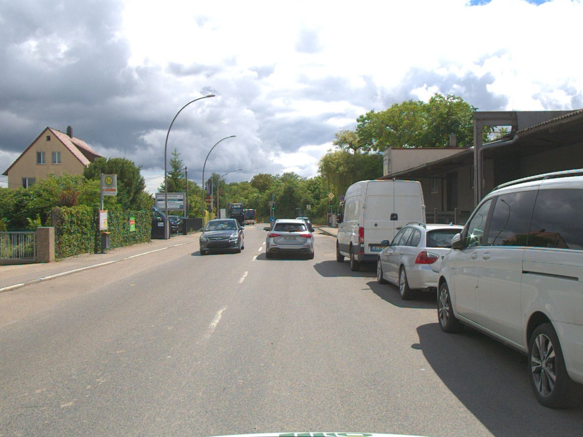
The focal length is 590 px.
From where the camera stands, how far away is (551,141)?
23.7m

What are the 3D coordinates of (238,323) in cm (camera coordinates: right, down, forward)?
(-76, 143, 839)

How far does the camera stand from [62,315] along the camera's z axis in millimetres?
9589

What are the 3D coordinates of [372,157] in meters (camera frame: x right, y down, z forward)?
(10.63, -7.58, 77.21)

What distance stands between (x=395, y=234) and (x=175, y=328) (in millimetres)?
9391

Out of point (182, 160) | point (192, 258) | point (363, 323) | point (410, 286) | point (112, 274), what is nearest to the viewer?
point (363, 323)

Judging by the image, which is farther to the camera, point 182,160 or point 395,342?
point 182,160

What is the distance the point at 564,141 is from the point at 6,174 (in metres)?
60.0

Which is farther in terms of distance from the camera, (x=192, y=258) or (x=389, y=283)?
(x=192, y=258)

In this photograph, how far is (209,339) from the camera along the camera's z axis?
7.36 m

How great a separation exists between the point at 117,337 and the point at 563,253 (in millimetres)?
5356

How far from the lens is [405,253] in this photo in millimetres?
11400

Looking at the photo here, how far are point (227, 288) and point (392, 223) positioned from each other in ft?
18.5

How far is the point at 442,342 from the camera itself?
23.8 feet

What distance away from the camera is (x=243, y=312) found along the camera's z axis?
31.2ft

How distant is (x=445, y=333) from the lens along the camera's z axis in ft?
25.8

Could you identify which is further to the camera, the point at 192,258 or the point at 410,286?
the point at 192,258

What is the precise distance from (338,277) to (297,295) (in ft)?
12.6

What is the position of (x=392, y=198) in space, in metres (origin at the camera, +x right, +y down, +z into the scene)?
(2.78, -0.52, 16.25)

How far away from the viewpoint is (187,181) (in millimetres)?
63557

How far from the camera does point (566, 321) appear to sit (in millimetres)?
4648

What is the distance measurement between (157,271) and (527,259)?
13.5m

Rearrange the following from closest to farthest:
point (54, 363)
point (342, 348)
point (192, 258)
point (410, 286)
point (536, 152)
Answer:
1. point (54, 363)
2. point (342, 348)
3. point (410, 286)
4. point (192, 258)
5. point (536, 152)
